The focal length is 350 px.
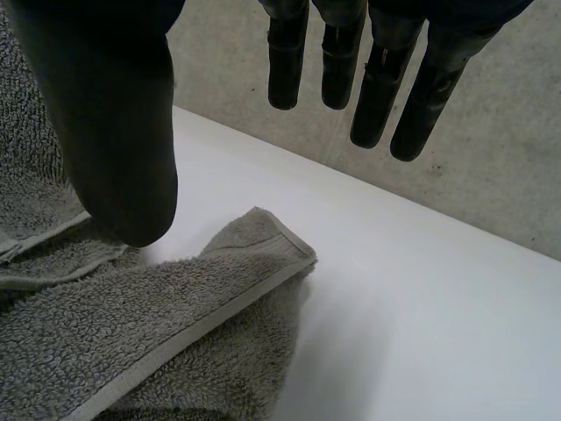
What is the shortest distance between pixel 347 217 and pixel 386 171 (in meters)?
0.186

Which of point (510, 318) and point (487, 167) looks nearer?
point (510, 318)

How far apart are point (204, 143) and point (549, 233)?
634 mm

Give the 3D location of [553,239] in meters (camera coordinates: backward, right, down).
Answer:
(-0.569, 0.459, 0.054)

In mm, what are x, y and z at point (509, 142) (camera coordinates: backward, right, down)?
(-564, 383, -107)

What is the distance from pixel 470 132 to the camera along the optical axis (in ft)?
1.927

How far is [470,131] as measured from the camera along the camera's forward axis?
0.587 m

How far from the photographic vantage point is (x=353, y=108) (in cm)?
67.3

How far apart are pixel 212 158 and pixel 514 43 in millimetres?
523

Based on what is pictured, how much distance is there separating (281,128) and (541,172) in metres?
0.480

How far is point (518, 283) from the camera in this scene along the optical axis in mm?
492

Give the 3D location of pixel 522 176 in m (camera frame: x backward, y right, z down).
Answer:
(-0.568, 0.407, -0.051)

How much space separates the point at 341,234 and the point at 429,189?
10.02 inches

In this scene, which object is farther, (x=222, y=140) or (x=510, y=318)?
(x=222, y=140)

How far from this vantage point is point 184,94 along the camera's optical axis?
866 mm

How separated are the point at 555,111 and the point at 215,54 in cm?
66.2

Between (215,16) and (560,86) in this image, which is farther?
(215,16)

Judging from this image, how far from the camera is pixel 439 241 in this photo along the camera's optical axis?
544mm

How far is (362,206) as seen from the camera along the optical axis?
0.591 metres

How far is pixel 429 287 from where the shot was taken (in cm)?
43.9

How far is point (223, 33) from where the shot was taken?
30.17 inches
